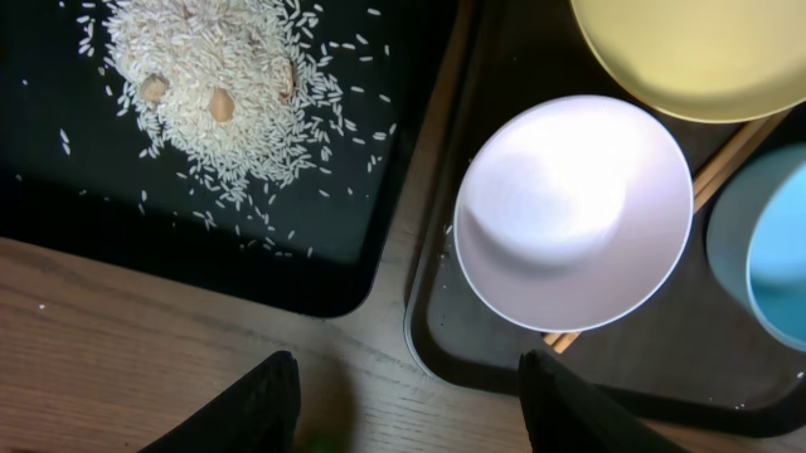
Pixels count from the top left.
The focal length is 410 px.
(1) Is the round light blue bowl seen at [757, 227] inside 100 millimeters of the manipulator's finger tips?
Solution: No
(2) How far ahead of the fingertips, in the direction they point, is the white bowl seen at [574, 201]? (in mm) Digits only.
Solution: 154
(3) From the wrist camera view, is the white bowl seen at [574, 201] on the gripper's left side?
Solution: No
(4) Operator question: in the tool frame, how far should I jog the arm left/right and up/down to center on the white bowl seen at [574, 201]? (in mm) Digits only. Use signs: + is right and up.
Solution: [100, -21]
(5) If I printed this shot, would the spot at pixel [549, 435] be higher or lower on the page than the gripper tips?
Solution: Lower
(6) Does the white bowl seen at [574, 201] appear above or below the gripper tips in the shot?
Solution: Above
